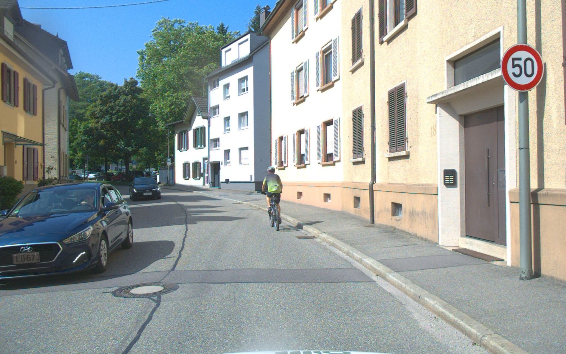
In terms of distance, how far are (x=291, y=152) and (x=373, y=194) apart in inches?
418

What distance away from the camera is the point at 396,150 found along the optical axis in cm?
1157

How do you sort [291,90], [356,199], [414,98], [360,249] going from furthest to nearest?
1. [291,90]
2. [356,199]
3. [414,98]
4. [360,249]

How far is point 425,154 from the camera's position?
33.0ft

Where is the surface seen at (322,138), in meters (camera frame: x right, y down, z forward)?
(1.38, -1.36, 19.18)

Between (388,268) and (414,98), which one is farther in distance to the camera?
(414,98)

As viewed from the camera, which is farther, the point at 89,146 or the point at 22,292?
the point at 89,146

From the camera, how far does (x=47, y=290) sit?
6.86 m

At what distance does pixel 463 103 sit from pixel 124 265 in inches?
264

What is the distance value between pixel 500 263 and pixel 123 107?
6027cm

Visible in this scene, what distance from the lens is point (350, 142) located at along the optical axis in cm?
1624

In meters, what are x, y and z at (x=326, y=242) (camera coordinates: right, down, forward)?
(0.92, 1.53, 11.19)

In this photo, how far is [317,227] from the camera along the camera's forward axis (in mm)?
13176

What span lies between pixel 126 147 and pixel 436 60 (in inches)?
2370

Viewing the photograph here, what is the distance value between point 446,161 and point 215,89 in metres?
37.4

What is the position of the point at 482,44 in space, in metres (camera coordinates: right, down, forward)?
(3.26, -2.07, 7.98)

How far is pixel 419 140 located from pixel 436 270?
4014 mm

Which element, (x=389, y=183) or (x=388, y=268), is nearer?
(x=388, y=268)

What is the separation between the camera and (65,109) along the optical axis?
30272 millimetres

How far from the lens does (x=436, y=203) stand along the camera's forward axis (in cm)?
942

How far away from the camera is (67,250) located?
747cm

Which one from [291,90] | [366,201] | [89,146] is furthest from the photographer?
[89,146]

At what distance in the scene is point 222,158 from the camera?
4350cm
